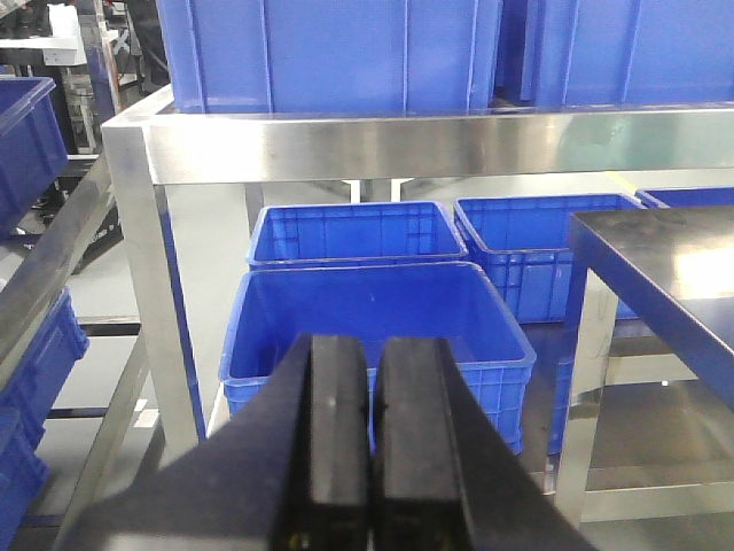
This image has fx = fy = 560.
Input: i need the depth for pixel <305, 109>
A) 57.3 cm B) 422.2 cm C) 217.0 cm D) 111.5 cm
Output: A
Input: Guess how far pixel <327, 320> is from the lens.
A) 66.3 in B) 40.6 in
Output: B
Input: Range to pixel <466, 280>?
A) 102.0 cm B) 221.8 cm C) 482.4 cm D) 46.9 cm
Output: A
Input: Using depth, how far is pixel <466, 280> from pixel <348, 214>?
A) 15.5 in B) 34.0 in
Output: A
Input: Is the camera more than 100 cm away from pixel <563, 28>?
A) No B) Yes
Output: A
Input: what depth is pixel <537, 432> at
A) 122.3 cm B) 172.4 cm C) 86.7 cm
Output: C
